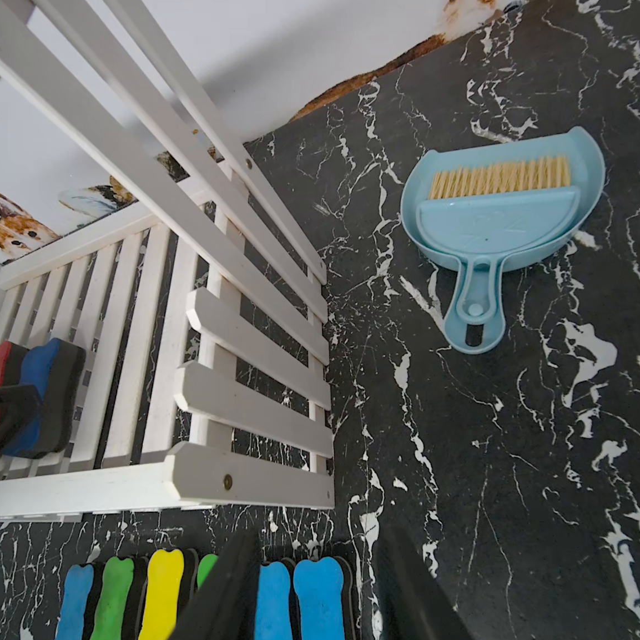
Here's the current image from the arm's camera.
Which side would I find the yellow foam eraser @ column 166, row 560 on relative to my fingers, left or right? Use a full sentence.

To reach the yellow foam eraser @ column 166, row 560, the hand has to go left.

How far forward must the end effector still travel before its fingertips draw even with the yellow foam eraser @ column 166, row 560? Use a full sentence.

The yellow foam eraser @ column 166, row 560 lies ahead of the gripper tips, along the gripper axis, by 0.134 meters.

